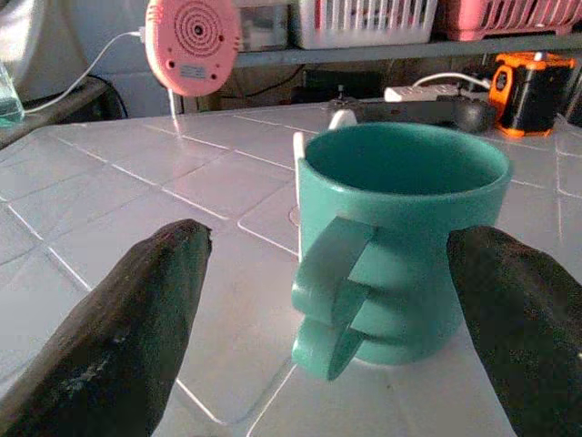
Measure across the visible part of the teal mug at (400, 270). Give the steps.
Actual size ≈ 11.6 cm
Edge pixels: (398, 363), (404, 124)
Size in the image = √((404 - 398)² + (363 - 124)²) = 239 px
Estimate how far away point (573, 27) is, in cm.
63.2
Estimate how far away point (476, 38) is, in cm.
60.5
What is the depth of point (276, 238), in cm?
27.0
